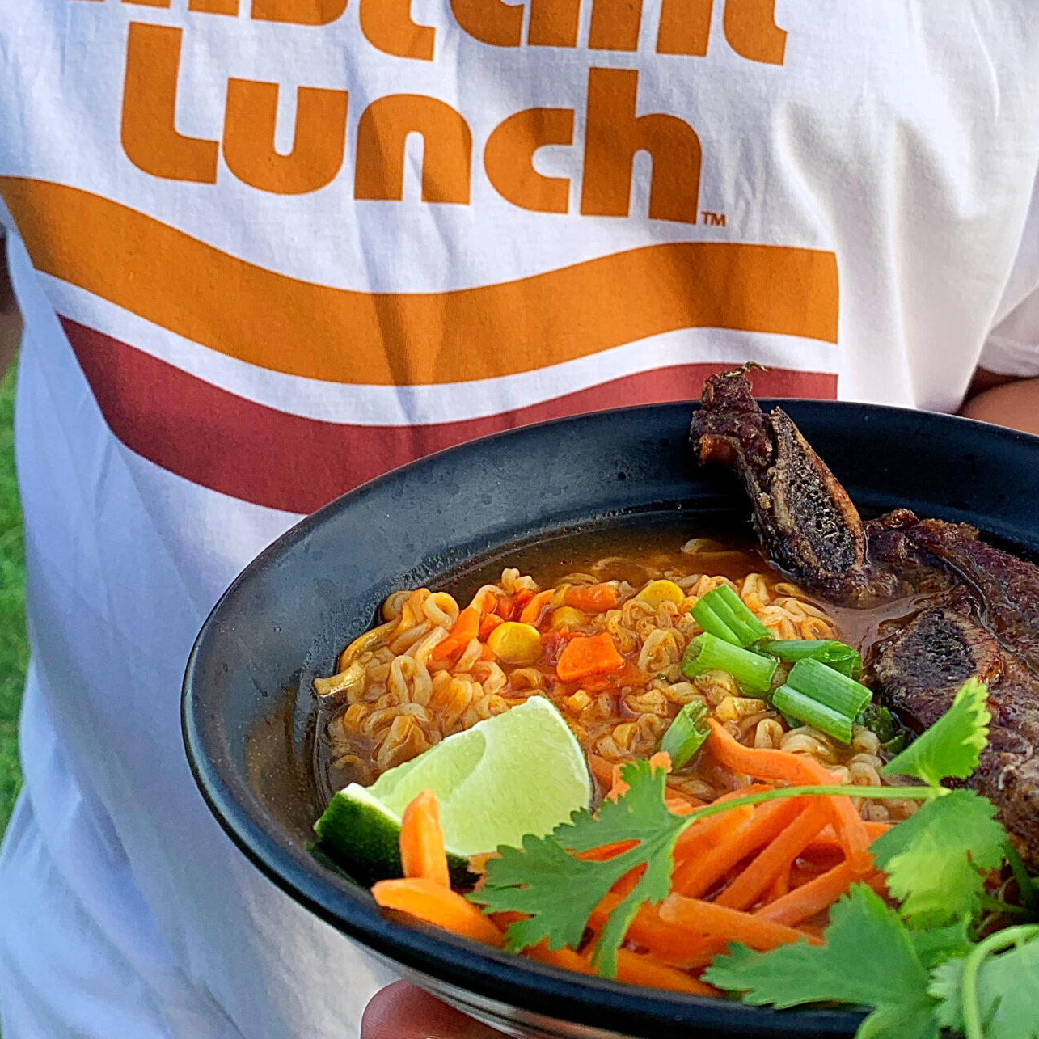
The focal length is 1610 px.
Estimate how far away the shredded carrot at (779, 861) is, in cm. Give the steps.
Edges: (827, 801), (726, 906)
True span ≈ 3.2 cm
Span in the image = √((827 - 726)² + (906 - 801)²) = 146 px
Depth = focal length · true span / span in the image = 1610 · 3.2 / 146 = 35.3 cm
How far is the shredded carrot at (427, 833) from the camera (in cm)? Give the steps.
Edges: (429, 789), (442, 887)
True span ≈ 2.1 cm
Span in the image = √((442 - 429)² + (887 - 789)²) = 99 px
Depth = focal length · true span / span in the image = 1610 · 2.1 / 99 = 34.2 cm
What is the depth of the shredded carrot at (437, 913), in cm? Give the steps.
Edges: (371, 891), (498, 929)
True span ≈ 2.8 cm
Span in the image = √((498 - 371)² + (929 - 891)²) = 133 px
Depth = focal length · true span / span in the image = 1610 · 2.8 / 133 = 33.9 cm
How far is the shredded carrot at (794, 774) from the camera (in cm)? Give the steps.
Edges: (709, 729), (873, 841)
True span ≈ 4.6 cm
Span in the image = √((873 - 709)² + (841 - 729)²) = 199 px
Depth = focal length · true span / span in the image = 1610 · 4.6 / 199 = 37.2 cm
